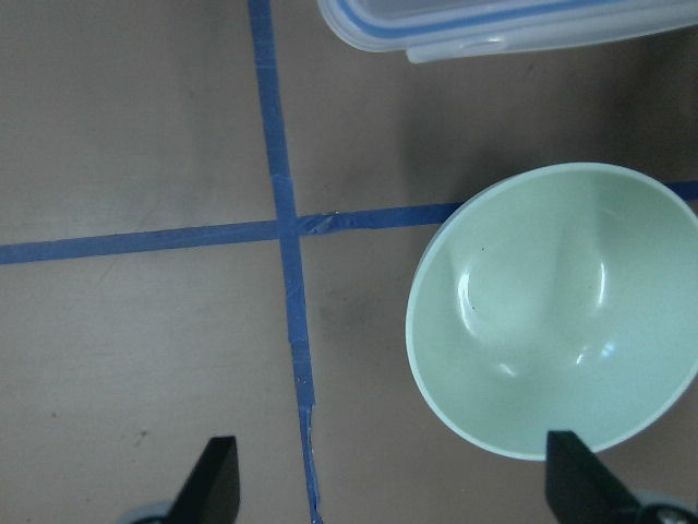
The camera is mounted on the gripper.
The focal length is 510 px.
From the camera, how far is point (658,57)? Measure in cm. around 24.2 cm
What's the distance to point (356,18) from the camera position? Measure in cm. around 16.3 cm
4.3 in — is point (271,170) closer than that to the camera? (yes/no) no
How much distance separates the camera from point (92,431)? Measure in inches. around 11.3 in
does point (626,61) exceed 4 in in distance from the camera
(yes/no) yes
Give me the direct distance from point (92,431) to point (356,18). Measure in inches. around 10.3 in
